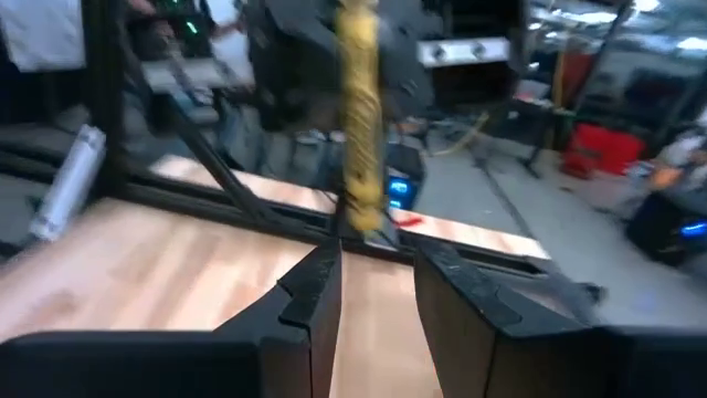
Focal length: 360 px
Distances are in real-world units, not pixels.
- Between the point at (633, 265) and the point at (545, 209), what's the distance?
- ~30.3 inches.
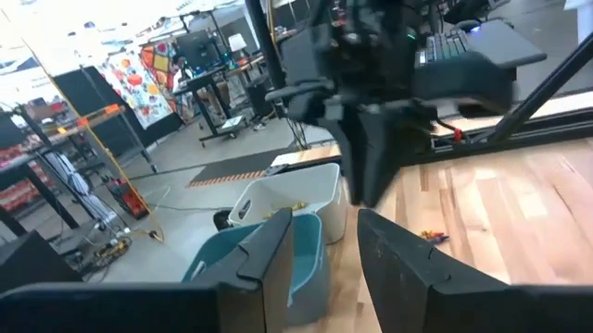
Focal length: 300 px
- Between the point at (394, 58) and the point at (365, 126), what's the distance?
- ~2.1 inches.
